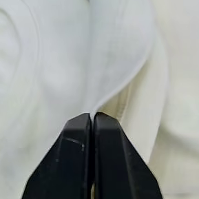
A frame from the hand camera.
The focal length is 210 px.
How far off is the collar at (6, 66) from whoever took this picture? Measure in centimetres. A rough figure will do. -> 15 cm.
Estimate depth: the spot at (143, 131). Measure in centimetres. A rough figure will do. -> 10 cm.
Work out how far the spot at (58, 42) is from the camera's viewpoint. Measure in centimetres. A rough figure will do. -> 14 cm.
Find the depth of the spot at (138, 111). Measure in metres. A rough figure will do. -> 0.10 m.
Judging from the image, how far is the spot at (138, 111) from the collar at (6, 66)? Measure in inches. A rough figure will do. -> 4 in.
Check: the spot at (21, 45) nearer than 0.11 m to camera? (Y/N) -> N.
